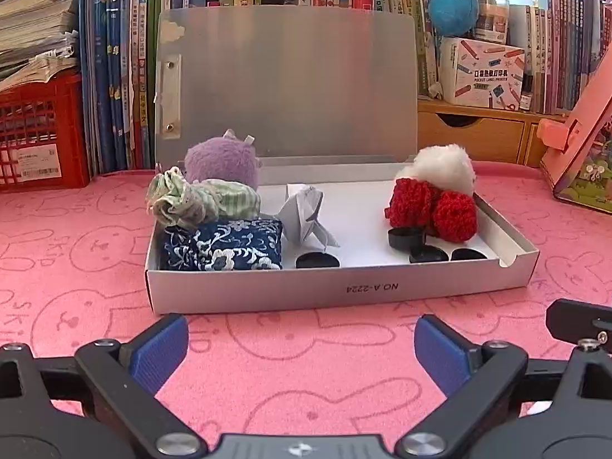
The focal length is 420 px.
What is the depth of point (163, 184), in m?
0.297
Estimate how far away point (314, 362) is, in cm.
23.5
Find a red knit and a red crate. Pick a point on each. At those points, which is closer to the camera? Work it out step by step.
Red knit: pixel (455, 223), depth ~ 34.7 cm
Red crate: pixel (7, 141), depth ~ 41.1 cm
Compare the depths: 34.7 < 41.1
Answer: red knit
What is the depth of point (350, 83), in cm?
47.7
